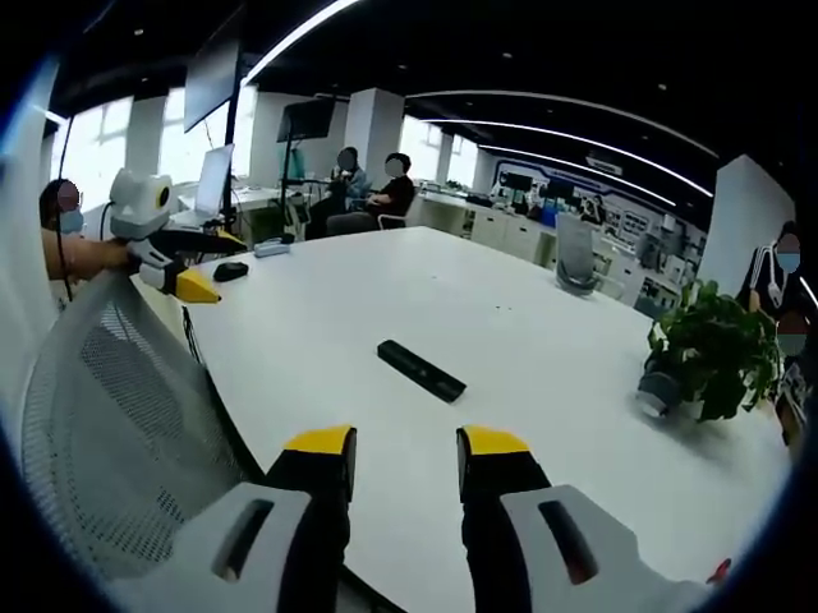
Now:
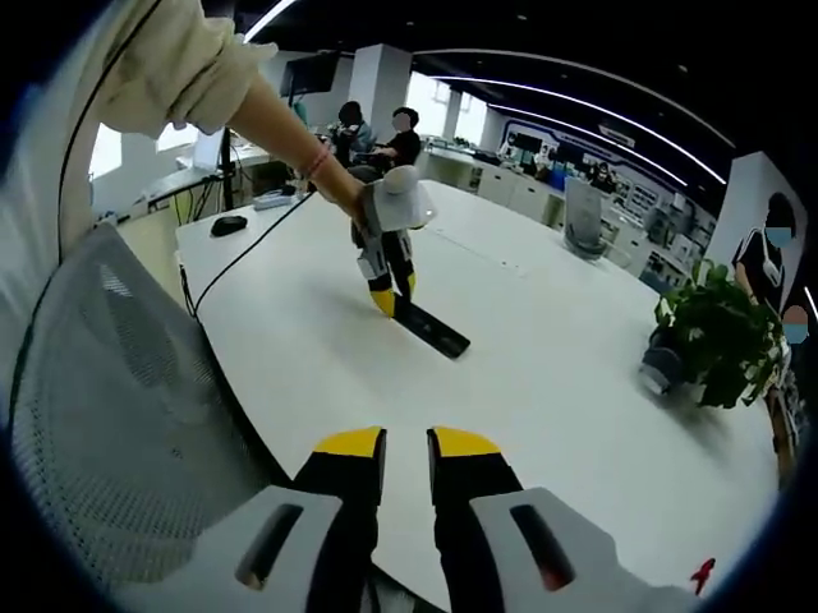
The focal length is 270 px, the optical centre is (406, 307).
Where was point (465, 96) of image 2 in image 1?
[457, 138]
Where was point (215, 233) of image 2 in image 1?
[217, 278]
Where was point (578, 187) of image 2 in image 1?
[569, 222]
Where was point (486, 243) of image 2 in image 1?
[479, 287]
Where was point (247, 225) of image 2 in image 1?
[248, 271]
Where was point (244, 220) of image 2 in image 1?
[245, 266]
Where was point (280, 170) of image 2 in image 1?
[278, 216]
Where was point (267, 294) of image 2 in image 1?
[269, 340]
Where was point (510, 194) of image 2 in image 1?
[502, 236]
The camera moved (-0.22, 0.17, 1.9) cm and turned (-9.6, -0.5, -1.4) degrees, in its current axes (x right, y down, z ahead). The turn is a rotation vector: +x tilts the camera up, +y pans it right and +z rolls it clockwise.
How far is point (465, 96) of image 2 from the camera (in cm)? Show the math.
In image 1: (457, 138)
Lens distortion: too large to triangulate
Depth by eye ≈ 427.6 cm
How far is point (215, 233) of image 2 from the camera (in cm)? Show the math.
In image 1: (217, 278)
Lens distortion: too large to triangulate
Depth by eye ≈ 52.9 cm
